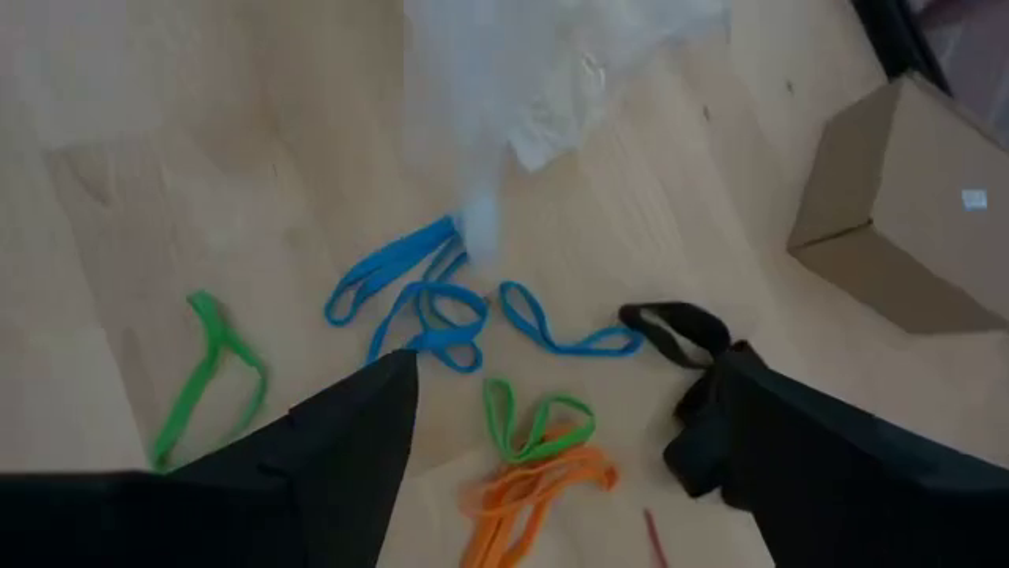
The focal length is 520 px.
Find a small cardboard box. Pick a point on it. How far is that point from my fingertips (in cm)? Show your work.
Where the fingertips would meet: at (558, 374), depth: about 10.9 cm
Small cardboard box: at (902, 221), depth: about 25.6 cm
Forward = object depth - fingertip depth = 25.6 - 10.9 = 14.7 cm
Right of the fingertips: about 18.8 cm
Down from the fingertips: about -5.1 cm
Distance = sqrt(forward^2 + right^2 + down^2) = sqrt(14.7^2 + 18.8^2 + (-5.1)^2) = 24.4 cm
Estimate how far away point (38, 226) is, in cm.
19.3
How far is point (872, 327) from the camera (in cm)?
30.5
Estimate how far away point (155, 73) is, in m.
0.216
